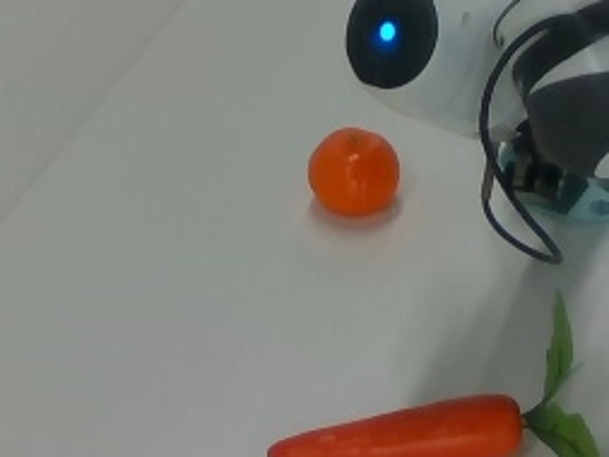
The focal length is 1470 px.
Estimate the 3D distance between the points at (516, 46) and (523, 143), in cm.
19.5
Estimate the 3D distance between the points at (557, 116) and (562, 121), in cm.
0.5
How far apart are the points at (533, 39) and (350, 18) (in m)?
0.112
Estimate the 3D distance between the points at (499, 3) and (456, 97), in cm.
6.6
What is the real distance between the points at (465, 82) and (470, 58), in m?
0.017
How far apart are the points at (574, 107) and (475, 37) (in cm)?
7.9
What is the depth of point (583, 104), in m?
0.842
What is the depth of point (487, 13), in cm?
87.5
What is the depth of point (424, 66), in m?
0.866
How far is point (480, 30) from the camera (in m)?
0.885
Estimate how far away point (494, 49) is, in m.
0.911
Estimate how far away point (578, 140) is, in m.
0.851
